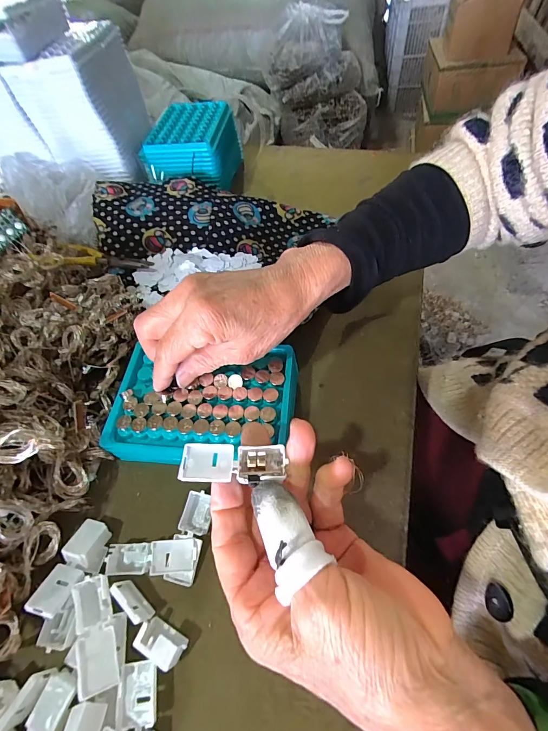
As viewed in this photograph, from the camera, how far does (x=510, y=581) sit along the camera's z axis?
22.0 cm

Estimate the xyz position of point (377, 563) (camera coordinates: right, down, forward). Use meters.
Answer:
(0.053, 0.101, 0.176)

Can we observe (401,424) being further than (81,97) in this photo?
No

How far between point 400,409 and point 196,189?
32.9cm

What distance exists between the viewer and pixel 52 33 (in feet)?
1.167

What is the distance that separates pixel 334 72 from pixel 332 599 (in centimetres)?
171.3

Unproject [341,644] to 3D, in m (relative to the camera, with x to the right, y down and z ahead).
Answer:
(0.026, 0.107, 0.133)

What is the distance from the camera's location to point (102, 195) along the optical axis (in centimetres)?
39.3

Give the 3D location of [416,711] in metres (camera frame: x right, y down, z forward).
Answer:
(0.052, 0.127, 0.127)

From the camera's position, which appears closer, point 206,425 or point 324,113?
point 206,425

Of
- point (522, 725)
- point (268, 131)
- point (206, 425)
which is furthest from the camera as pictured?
point (268, 131)

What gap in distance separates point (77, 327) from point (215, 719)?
270mm

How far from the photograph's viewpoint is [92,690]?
0.182 metres

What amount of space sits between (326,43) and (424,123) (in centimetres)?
51.0

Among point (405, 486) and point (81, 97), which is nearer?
point (405, 486)

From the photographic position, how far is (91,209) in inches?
15.33

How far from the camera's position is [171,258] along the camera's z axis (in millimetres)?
382

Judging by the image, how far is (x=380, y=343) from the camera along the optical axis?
0.318 m

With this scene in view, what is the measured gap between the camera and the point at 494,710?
141mm

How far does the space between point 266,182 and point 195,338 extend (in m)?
0.367

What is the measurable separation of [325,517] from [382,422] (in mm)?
106

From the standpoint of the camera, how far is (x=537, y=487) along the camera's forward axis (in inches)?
6.97

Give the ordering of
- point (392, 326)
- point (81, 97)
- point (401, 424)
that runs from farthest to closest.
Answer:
point (81, 97)
point (392, 326)
point (401, 424)
